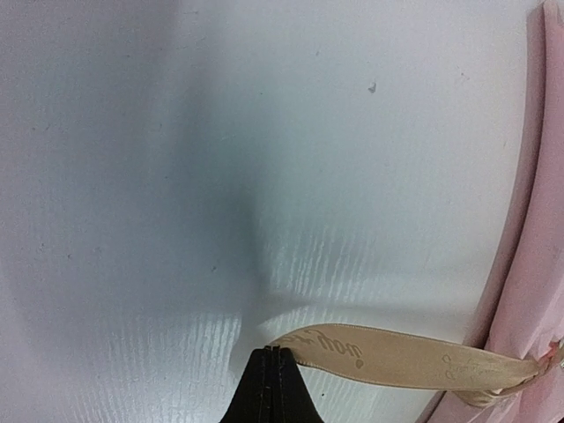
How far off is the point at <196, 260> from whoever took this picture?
It's 99 millimetres away.

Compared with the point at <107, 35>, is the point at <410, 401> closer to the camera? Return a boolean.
false

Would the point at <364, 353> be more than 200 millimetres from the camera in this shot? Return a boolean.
false

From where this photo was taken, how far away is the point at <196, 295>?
102 millimetres or so.

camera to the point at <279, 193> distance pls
Around 104 millimetres.

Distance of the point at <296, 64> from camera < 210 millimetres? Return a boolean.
true

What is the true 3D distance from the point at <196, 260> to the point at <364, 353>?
Around 81 millimetres, point to point.

